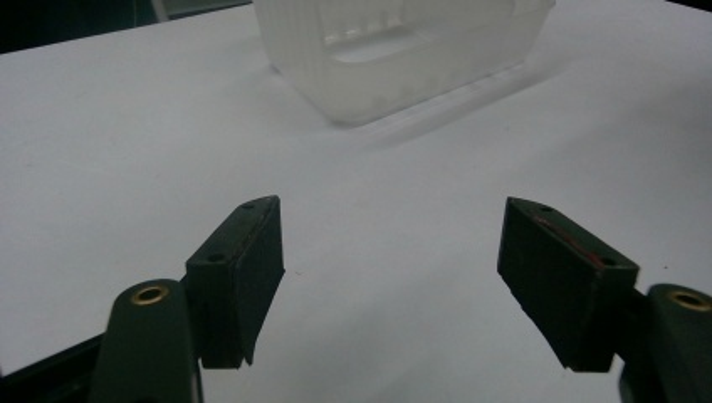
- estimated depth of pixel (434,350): 15.2 cm
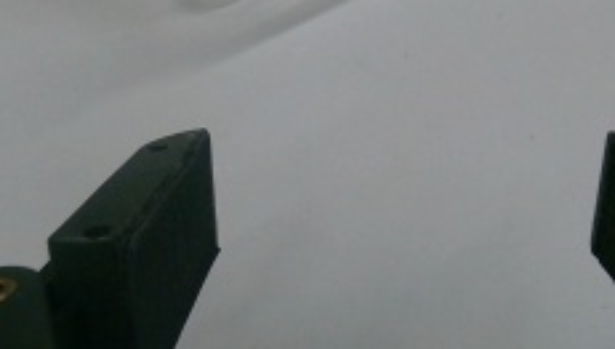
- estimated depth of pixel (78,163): 20.0 cm
